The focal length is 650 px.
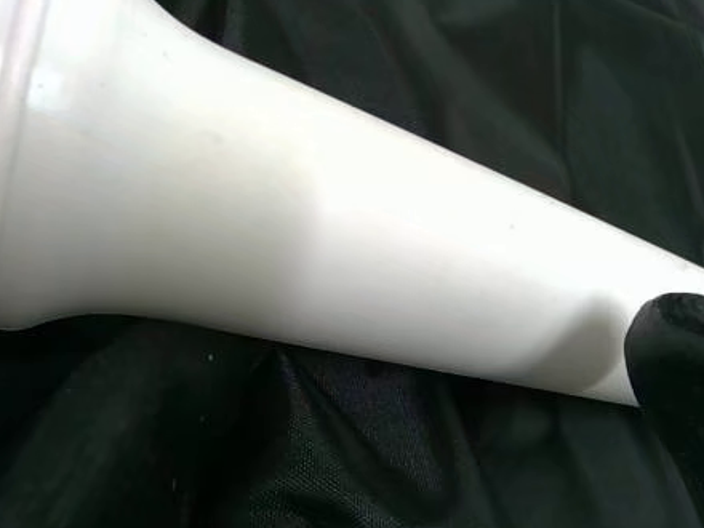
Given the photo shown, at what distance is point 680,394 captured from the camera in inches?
3.17

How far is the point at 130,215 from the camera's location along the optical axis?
0.230ft

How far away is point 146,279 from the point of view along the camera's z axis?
7.5 centimetres

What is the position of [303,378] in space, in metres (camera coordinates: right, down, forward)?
(-0.008, 0.018, 0.105)

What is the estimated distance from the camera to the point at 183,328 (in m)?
0.081

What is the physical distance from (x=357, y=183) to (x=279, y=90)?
0.015 metres

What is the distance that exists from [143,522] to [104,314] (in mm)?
28

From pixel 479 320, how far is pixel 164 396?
0.155ft

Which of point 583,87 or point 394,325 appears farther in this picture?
point 583,87

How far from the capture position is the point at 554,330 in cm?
10.2

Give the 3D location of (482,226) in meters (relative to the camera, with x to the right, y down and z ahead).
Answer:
(0.019, -0.005, 0.093)

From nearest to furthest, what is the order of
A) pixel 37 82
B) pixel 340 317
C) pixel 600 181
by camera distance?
pixel 37 82, pixel 340 317, pixel 600 181

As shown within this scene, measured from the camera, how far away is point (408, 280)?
0.291ft

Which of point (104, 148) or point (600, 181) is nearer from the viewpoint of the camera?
point (104, 148)

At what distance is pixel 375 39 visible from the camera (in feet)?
0.497

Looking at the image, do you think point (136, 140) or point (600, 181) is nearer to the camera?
point (136, 140)

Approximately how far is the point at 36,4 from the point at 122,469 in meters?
0.044

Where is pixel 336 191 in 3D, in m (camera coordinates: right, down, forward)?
(-0.002, -0.009, 0.081)

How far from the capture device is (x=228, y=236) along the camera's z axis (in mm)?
76

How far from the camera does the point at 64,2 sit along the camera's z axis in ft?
0.211

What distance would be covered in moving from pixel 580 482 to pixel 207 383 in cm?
8.5

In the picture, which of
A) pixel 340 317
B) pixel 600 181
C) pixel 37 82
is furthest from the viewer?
pixel 600 181

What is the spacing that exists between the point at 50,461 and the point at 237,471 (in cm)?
3.7
